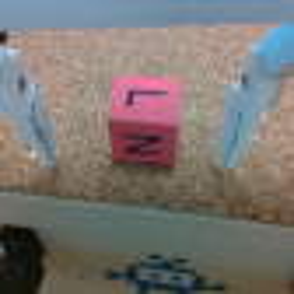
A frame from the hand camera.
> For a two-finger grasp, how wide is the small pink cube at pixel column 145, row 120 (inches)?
1.3
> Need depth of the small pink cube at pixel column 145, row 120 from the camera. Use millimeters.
182
